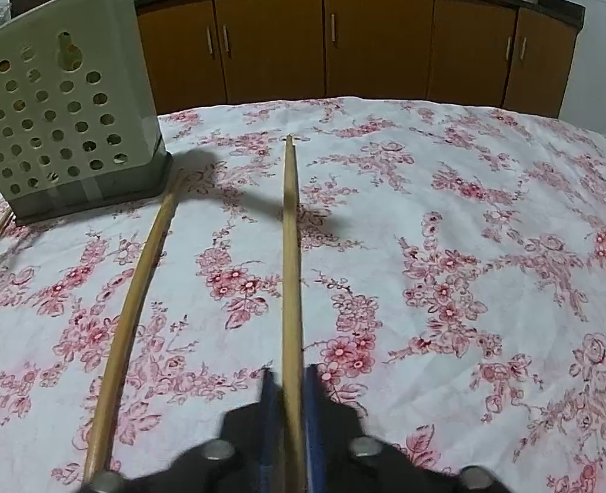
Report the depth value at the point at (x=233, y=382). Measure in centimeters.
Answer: 13.0 centimeters
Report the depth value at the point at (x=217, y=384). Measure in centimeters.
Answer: 12.9 centimeters
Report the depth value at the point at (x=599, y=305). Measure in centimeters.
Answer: 14.8 centimeters
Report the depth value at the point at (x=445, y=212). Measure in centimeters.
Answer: 20.7 centimeters
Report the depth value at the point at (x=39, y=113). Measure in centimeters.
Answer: 16.8 centimeters
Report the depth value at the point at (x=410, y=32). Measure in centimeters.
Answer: 117.2 centimeters
